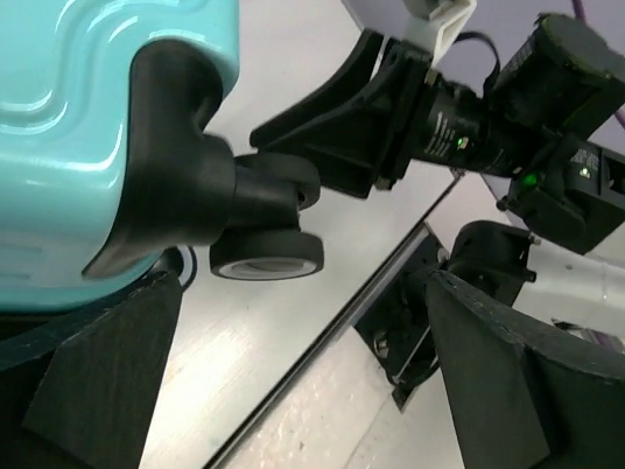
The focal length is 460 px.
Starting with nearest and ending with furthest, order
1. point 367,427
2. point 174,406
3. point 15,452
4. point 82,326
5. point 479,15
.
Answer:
point 15,452 < point 82,326 < point 174,406 < point 367,427 < point 479,15

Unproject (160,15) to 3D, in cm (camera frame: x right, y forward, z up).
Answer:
(-5.4, 16.2, 7.8)

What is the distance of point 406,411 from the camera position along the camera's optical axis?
1.616 ft

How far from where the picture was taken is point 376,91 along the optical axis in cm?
28.0

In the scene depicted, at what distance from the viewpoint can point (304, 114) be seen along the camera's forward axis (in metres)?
0.328

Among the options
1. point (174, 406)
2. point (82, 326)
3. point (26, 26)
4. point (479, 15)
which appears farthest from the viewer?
point (479, 15)

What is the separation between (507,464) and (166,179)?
0.398ft

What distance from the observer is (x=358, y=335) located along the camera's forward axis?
0.483 metres

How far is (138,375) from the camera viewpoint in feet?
0.389

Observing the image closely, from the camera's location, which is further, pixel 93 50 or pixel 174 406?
pixel 174 406

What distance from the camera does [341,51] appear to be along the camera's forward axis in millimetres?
620

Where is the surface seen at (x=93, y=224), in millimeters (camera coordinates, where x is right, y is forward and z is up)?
(-65, 136, 3)

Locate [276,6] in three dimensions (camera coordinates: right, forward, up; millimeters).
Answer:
(-44, 565, 285)

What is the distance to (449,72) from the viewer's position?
67.0 centimetres

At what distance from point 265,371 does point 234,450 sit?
6.8 cm

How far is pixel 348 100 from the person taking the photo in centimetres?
29.8

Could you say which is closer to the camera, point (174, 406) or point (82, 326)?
point (82, 326)

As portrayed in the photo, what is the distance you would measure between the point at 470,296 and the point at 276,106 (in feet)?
1.419

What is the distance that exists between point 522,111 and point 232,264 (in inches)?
8.45

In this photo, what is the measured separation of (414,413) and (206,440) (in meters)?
0.245

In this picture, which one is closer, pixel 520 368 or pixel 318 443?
pixel 520 368

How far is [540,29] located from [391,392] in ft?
1.209

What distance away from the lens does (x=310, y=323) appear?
0.449 meters
